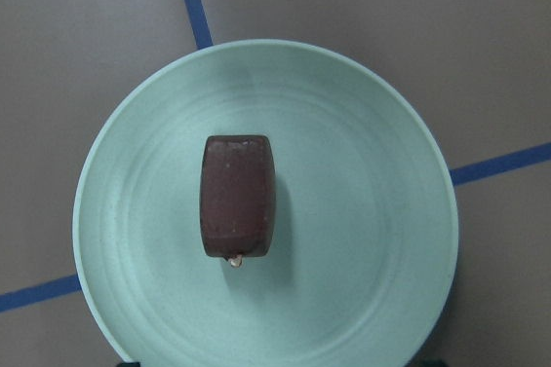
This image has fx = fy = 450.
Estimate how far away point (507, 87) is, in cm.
26.6
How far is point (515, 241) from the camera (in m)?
0.253
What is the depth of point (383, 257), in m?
0.247
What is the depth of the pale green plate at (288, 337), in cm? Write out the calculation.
Real span ~ 19.7 cm
Edge pixels: (73, 231), (456, 231)
Span in the image = 456 - 73 = 383 px
Depth = focal length * real span / span in the image = 450 * 19.7 / 383 = 23.1 cm
